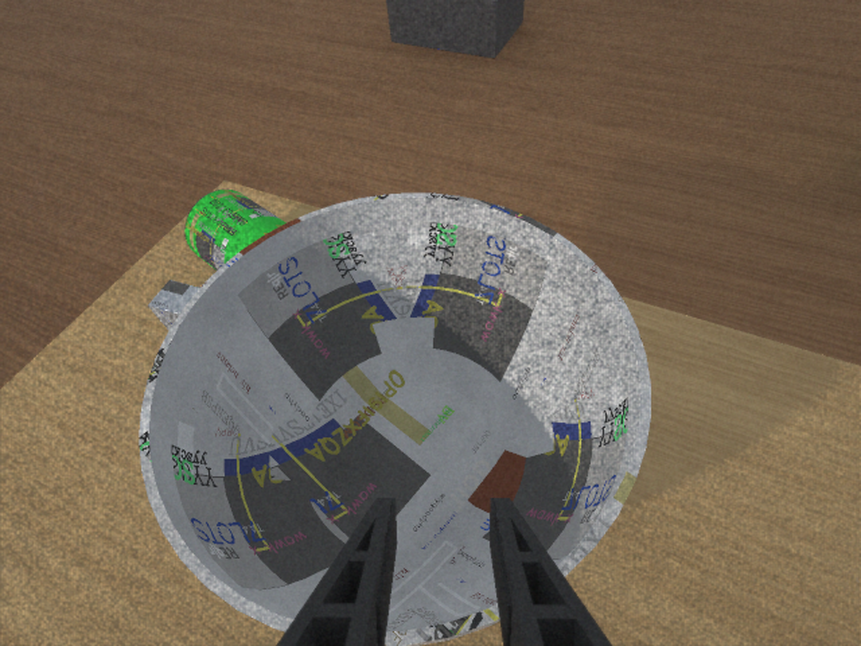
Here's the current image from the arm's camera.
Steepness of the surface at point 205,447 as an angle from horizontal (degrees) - 74 degrees
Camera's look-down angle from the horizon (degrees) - 53 degrees
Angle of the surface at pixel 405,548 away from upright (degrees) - 47 degrees
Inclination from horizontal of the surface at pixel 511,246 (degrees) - 82 degrees
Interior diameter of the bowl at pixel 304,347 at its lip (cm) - 23 cm
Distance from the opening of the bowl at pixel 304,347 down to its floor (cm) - 12 cm
